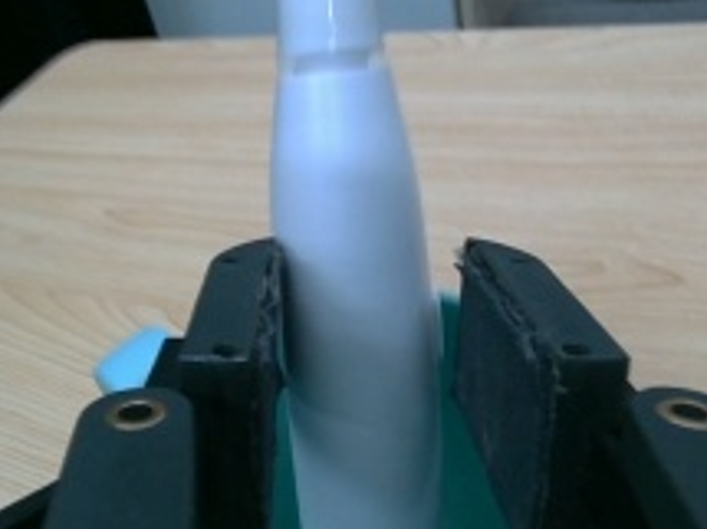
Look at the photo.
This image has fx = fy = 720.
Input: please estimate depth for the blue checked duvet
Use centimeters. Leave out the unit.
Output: Not in frame
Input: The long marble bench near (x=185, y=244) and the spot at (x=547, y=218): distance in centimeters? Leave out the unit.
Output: Can't see any long marble bench
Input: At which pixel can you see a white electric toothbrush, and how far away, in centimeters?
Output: (x=350, y=287), 9.2 centimetres
